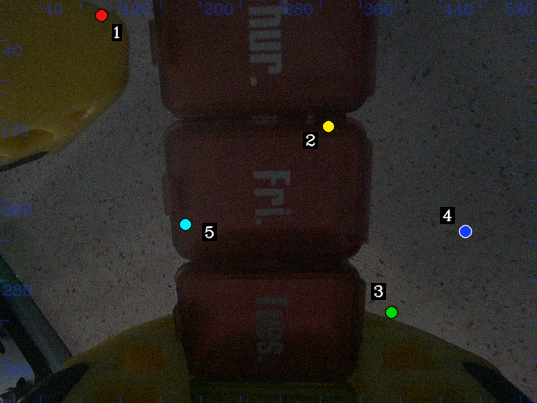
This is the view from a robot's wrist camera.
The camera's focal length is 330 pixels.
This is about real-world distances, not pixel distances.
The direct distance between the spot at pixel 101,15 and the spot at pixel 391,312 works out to 176 millimeters.
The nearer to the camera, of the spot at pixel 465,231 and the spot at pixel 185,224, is the spot at pixel 185,224.
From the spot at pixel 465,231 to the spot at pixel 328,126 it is 140 millimeters.
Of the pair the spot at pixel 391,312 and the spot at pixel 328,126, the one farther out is the spot at pixel 391,312.
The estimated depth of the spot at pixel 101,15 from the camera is 66 millimeters.
